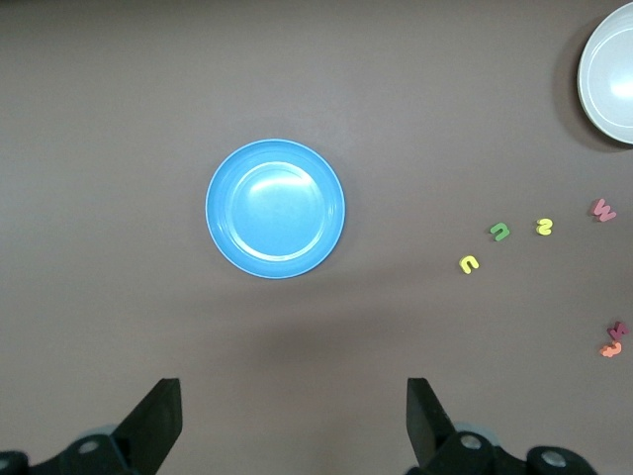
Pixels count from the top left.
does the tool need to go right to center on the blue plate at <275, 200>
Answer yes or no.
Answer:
no
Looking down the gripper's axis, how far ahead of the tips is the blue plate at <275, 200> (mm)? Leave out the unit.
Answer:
402
